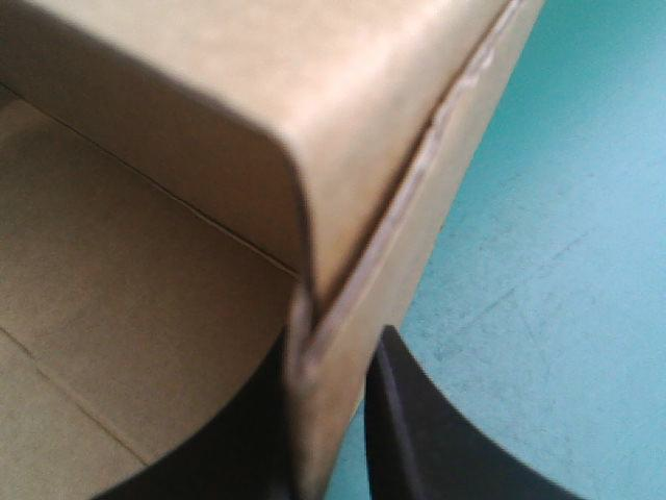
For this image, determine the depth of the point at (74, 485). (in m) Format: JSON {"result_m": 0.186}
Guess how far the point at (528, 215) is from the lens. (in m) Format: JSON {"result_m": 0.270}
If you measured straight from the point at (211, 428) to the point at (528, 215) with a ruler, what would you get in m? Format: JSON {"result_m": 0.230}
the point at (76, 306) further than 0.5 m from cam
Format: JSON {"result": false}
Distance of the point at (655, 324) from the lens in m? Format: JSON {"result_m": 0.241}
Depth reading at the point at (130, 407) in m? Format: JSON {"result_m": 0.197}
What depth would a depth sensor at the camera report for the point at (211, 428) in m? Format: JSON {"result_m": 0.077}
